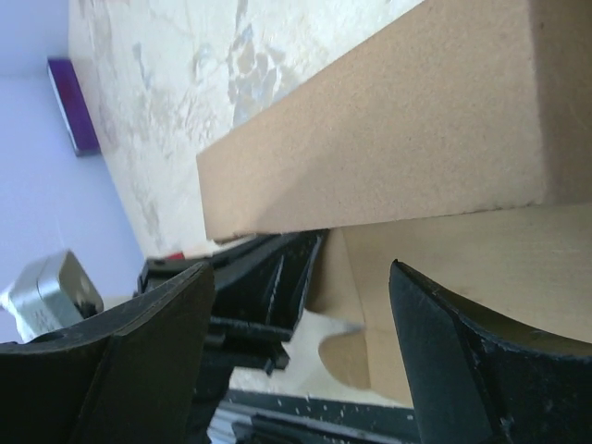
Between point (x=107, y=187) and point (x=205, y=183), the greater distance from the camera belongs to point (x=107, y=187).
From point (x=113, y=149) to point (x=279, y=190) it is 25 inches.
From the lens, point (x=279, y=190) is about 6 inches away.
